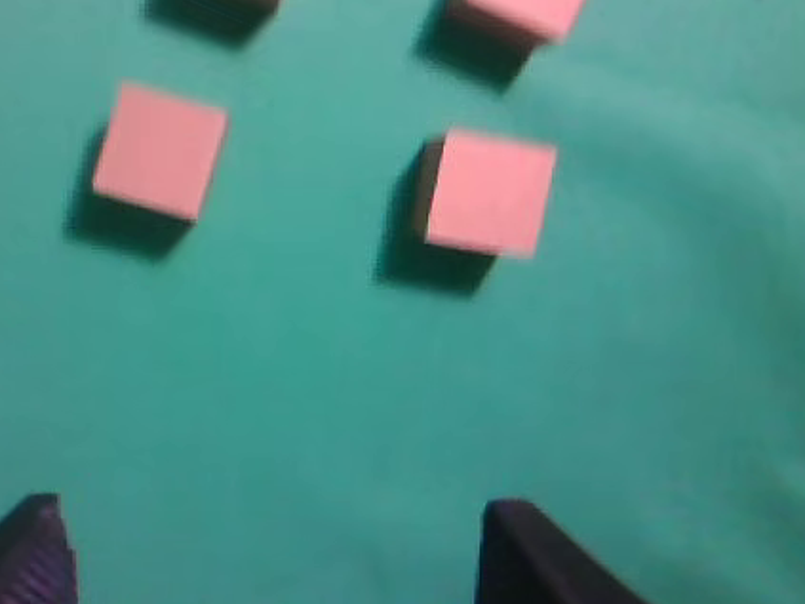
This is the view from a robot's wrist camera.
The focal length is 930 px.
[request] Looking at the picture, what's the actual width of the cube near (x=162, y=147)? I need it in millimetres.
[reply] About 31 mm.
